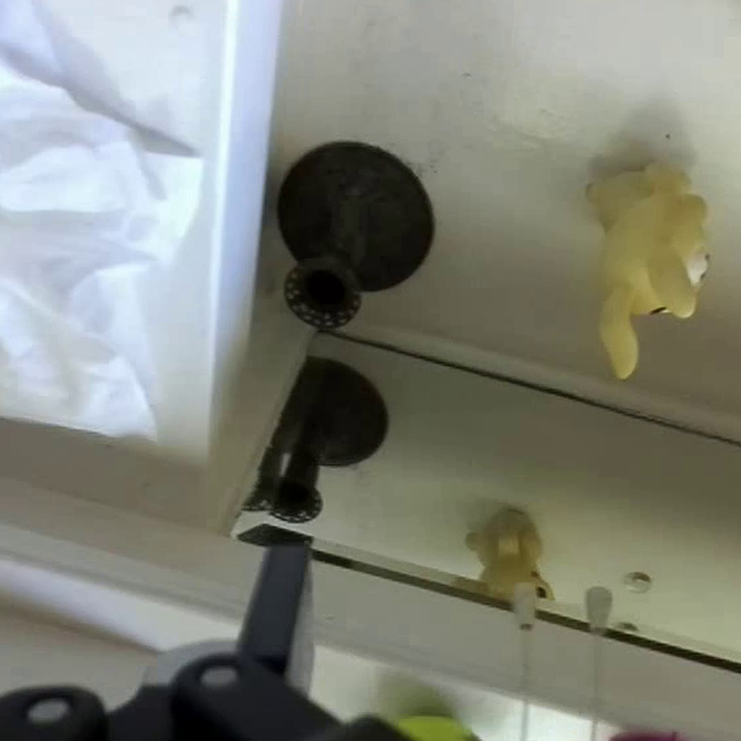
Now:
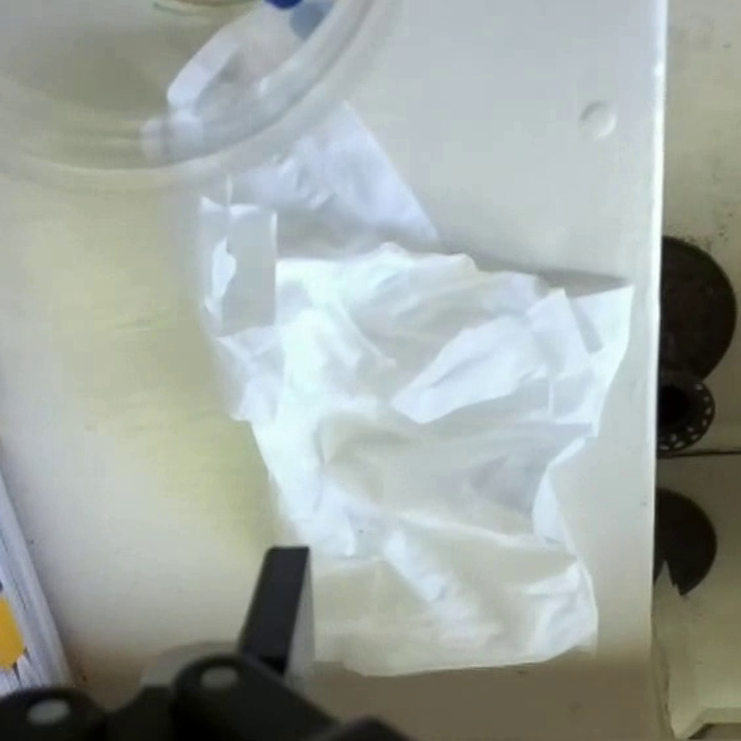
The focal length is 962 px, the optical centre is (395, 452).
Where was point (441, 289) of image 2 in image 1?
[51, 111]
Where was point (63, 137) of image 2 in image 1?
out of view
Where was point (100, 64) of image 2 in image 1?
out of view
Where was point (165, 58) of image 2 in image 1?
out of view
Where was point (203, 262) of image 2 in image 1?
out of view
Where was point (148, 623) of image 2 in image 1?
out of view
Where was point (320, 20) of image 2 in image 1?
out of view
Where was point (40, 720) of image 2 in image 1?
on the gripper
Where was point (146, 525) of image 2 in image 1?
out of view
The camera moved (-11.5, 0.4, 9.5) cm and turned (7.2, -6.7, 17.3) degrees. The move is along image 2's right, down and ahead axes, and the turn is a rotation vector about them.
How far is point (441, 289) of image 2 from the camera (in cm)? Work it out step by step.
Same point in image 1: (51, 111)
Lens distortion: small
Without the rotation = (51, 111) rotated by (-7.2, 6.7, -17.3) degrees = (118, 343)
Disparity in x = 118 - 441 = -323 px
Pixels from centre = 118 - 395 = -277 px
Depth = (focal length * move right - pixels from centre * move ahead) / disparity = (962 * (-11.5) - (-277) * 9.5) / (-323) = (-11063 - (-2631.5)) / (-323) = -8431.5 / (-323) = 26.1 cm
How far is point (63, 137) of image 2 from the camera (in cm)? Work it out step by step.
Same point in image 1: out of view, so can't triangulate
Depth: about 25.2 cm
